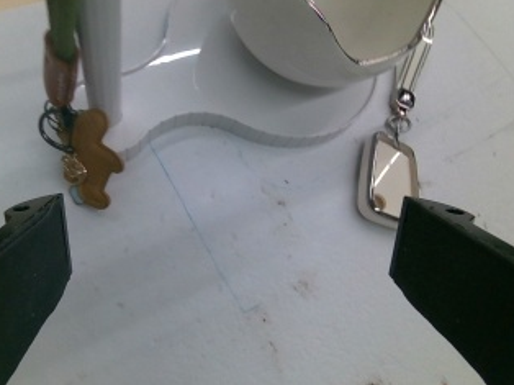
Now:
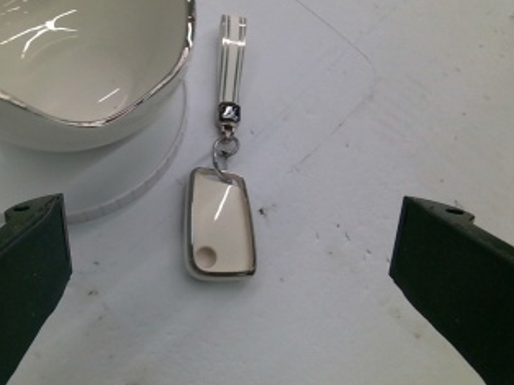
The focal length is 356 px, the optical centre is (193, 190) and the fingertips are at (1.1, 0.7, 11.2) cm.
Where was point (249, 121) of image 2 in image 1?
[417, 110]
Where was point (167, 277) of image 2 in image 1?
[340, 210]
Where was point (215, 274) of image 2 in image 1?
[385, 215]
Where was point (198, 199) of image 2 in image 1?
[377, 156]
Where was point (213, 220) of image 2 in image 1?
[387, 176]
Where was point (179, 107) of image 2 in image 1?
[371, 81]
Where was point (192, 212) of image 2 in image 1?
[373, 165]
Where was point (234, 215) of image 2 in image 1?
[404, 178]
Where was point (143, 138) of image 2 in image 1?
[340, 95]
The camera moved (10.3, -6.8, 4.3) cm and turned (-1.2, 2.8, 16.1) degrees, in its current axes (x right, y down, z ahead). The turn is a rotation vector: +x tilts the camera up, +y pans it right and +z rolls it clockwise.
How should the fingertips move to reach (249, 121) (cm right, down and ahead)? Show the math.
Match in image 1: (417, 110)
Lens distortion: small
Corrected for the turn = (417, 110) rotated by (1.2, -2.8, -16.1) degrees = (364, 49)
Shift in x = 364 - 249 = 115 px
Pixels from centre = 364 - 193 = 171 px
Depth = (focal length * move right - pixels from centre * move ahead) / shift = (356 * 10.3 - 171 * 4.3) / 115 = (3666.8 - 735.3) / 115 = 2931.5 / 115 = 25.5 cm
Right of the camera = (x - centre x) * depth / focal length = (249 - 193) * 25.5 / 356 = 4.0 cm
Down from the camera = (y - centre y) * depth / focal length = (121 - 190) * 25.5 / 356 = -4.9 cm
From the fingertips = (right, down, depth) - fingertips = (4.0, -4.9, 25.5) - (1.1, 0.7, 11.2) = (2.9, -5.6, 14.3) cm
Is that point where the fingertips would close? no
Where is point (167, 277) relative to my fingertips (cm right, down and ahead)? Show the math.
Match in image 1: (340, 210)
Lens distortion: small
Corrected for the turn = (340, 210) rotated by (1.2, -2.8, -16.1) degrees = (319, 164)
Shift in x = 319 - 167 = 152 px
Pixels from centre = 319 - 193 = 126 px
Depth = (focal length * move right - pixels from centre * move ahead) / shift = (356 * 10.3 - 126 * 4.3) / 152 = (3666.8 - 541.8) / 152 = 3125 / 152 = 20.6 cm
Right of the camera = (x - centre x) * depth / focal length = (167 - 193) * 20.6 / 356 = -1.5 cm
Down from the camera = (y - centre y) * depth / focal length = (277 - 190) * 20.6 / 356 = 5.0 cm
From the fingertips = (right, down, depth) - fingertips = (-1.5, 5.0, 20.6) - (1.1, 0.7, 11.2) = (-2.6, 4.3, 9.4) cm
Is that point where the fingertips would close? no
